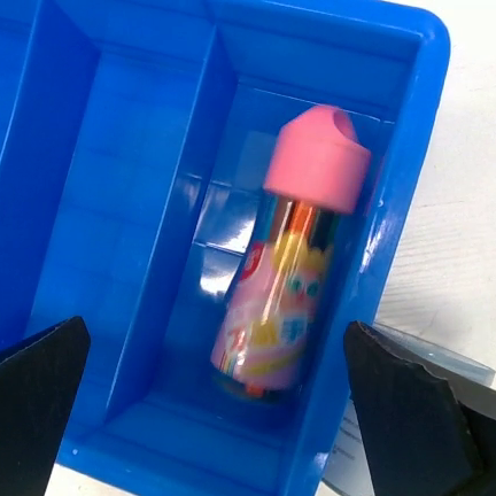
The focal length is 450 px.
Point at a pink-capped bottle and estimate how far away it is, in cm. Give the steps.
Pixel: (291, 254)
Edge pixels: (248, 391), (336, 109)
Span in the image = √((336 - 248)² + (391 - 109)²) = 295 px
Real span ≈ 13.6 cm
Depth = focal length · real span / span in the image = 450 · 13.6 / 295 = 20.7 cm
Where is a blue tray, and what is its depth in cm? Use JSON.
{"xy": [16, 172], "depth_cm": 21.3}
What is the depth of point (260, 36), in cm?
19.7
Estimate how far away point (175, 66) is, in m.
0.249
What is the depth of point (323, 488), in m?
0.242
